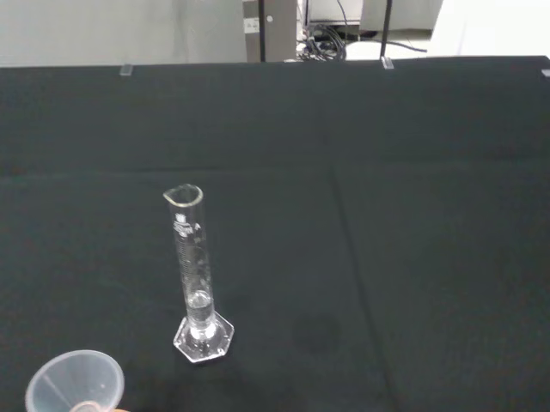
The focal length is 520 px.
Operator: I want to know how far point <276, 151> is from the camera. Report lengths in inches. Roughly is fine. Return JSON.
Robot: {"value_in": 31}
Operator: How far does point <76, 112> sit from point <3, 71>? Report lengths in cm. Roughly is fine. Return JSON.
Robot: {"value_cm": 22}
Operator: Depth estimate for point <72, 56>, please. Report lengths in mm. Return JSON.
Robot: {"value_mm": 1642}
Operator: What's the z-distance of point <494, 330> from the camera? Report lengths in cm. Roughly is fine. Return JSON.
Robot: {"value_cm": 56}
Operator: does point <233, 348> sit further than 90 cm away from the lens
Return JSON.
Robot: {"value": false}
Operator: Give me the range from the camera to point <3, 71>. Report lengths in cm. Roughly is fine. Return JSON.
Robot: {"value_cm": 98}
